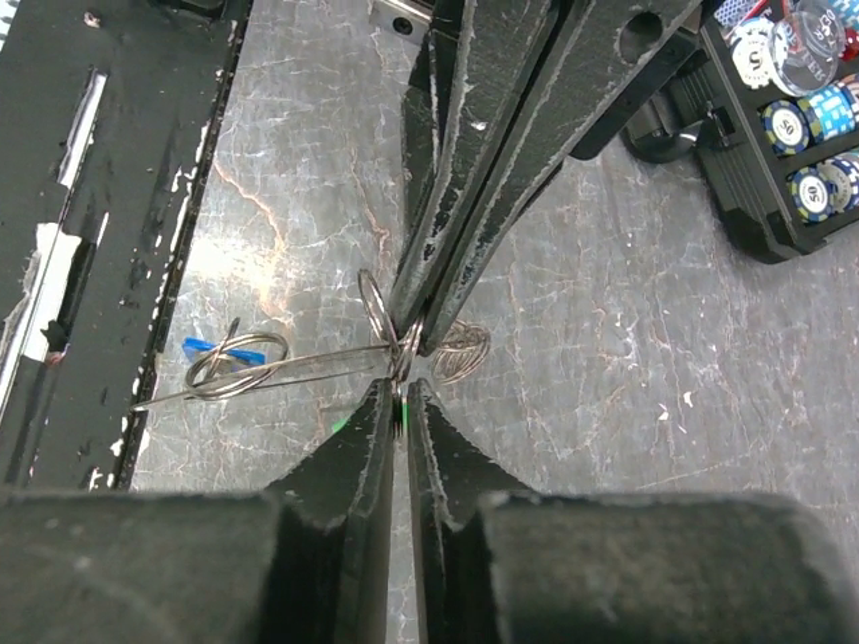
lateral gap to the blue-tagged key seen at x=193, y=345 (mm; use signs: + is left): +117
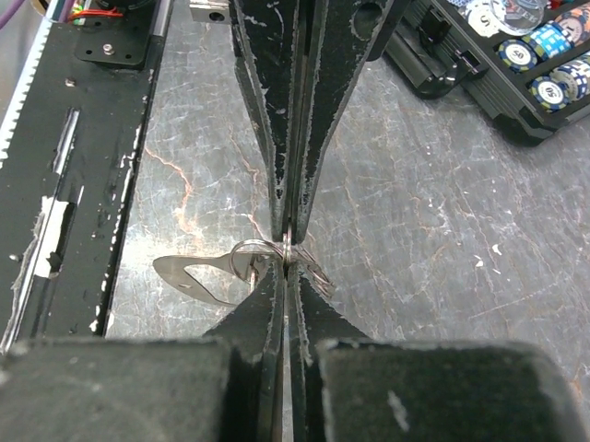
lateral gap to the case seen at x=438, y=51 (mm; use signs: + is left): -165
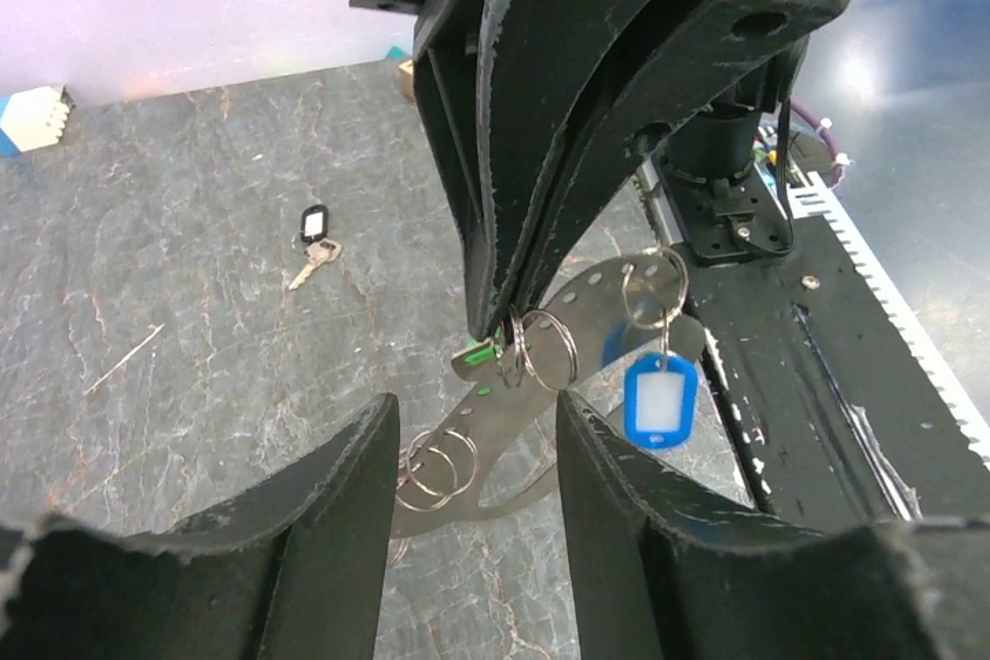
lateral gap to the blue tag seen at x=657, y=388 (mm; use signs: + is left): -55
